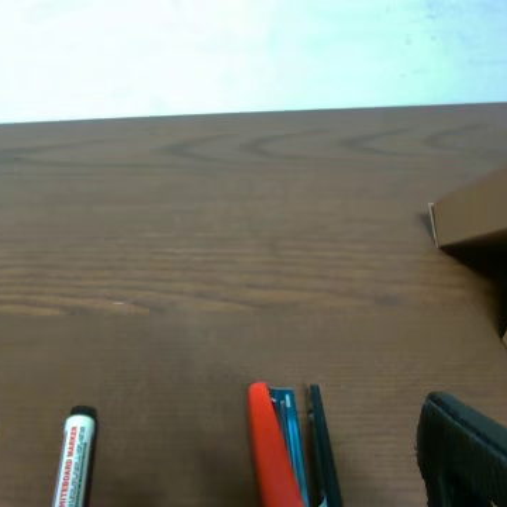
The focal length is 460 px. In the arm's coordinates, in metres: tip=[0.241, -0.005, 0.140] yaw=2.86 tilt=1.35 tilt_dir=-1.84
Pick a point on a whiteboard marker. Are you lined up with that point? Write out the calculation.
Whiteboard marker: at (76, 455)
Where the gripper would land if lowered vertically: below the picture
Error right in the picture ≈ -0.069 m
Error up in the picture ≈ 0.064 m
Picture right, in the arm's axes = (cos(yaw), sin(yaw)) = (cos(2.86), sin(2.86)) = (-0.961, 0.278)
Picture up, in the arm's axes = (-sin(yaw), cos(yaw)) = (-0.278, -0.961)
Move = error right × picture right + error up × picture up = -0.069 × (-0.961, 0.278) + 0.064 × (-0.278, -0.961) = (0.049, -0.081) m
Goal = tip + move = (0.241, -0.005) + (0.049, -0.081) = (0.290, -0.086) m
Length of the move = √(0.049² + (-0.081)²) = 0.095 m
Lined up (within 0.02 m)? 0.095 ≥ 0.02, so no
